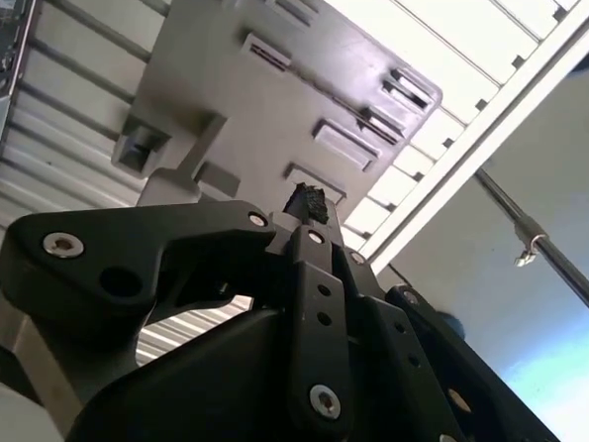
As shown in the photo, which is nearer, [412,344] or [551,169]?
[412,344]

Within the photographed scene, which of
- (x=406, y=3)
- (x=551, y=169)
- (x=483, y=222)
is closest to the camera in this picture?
(x=406, y=3)

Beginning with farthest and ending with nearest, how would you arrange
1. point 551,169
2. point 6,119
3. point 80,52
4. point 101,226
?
point 551,169, point 6,119, point 80,52, point 101,226

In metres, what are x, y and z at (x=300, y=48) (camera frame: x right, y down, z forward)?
(0.005, -0.133, 0.301)

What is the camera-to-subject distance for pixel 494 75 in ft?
1.03

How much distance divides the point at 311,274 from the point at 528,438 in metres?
0.06

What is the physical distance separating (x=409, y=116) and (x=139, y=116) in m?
0.23

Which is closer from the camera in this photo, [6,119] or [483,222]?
[6,119]

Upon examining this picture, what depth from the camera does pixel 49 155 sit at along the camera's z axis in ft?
1.19

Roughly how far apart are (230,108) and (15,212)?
25.2 centimetres

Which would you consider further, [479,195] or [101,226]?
[479,195]

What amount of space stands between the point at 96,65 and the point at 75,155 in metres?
0.09

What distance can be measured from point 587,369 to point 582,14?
1957 mm

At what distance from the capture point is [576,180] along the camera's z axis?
1189 mm

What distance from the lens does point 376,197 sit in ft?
1.24

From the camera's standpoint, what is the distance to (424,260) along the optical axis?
1.38m

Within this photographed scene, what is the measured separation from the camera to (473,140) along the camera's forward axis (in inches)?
13.59

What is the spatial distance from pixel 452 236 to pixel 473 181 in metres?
0.21

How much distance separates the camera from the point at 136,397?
2.20 inches

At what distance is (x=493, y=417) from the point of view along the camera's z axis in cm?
8.0

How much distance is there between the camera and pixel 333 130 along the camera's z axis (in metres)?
0.33

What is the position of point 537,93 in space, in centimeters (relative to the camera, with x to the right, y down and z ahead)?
(20.1, -10.6, 31.9)

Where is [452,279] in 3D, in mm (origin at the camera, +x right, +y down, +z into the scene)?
(582, 216, 1424)
